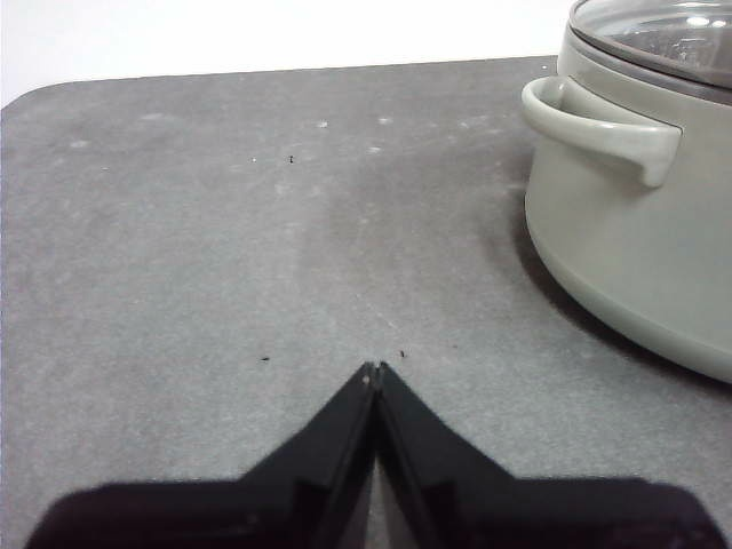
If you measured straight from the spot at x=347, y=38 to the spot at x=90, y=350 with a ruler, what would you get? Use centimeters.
about 53.4 centimeters
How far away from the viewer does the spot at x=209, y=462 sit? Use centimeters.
about 22.2 centimeters
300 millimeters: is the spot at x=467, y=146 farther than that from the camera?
yes
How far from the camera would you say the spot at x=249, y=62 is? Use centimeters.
about 67.4 centimeters
